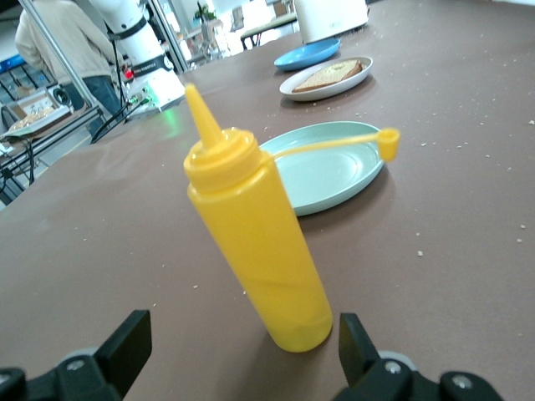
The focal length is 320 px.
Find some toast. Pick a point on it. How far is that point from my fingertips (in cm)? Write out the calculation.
Where the fingertips would meet: pixel (248, 319), depth ≈ 16.4 cm
Toast: pixel (335, 73), depth ≈ 67.2 cm
Ahead = object depth − fingertip depth = 67.2 − 16.4 = 50.8 cm
Right of the fingertips ≈ 14.8 cm
Down from the fingertips ≈ -32.8 cm
Distance = √(ahead² + right² + down²) = √(50.8² + 14.8² + (-32.8)²) = 62.3 cm
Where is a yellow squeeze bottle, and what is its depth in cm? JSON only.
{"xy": [236, 192], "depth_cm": 14.8}
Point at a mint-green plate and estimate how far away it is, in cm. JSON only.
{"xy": [322, 179], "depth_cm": 38.5}
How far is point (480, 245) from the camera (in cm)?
24.4
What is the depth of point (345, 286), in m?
0.255
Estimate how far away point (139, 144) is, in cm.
79.6
